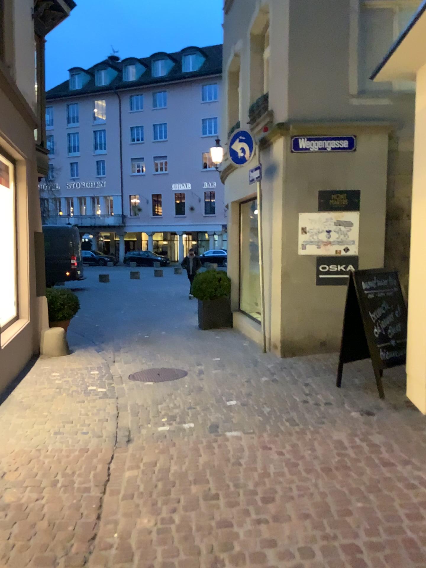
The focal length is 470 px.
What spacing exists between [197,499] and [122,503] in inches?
17.1

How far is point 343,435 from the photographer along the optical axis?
11.8 ft

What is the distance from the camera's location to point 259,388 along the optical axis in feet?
15.8

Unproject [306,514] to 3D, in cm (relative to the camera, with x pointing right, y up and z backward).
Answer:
(50, -126, -248)

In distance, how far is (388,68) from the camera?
4.14 meters

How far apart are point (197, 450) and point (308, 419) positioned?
42.3 inches

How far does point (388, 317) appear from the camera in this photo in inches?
190

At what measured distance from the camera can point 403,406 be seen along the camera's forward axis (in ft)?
13.9

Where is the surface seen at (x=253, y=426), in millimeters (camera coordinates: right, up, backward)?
(337, -1224, -3865)

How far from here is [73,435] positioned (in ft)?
12.4

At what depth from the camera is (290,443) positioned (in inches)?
137

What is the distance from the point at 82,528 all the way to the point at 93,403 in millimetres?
2159

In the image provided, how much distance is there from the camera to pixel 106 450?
3469 millimetres

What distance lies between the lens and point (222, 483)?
9.44ft

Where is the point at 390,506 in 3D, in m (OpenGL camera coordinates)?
(0.97, -1.24, -2.55)
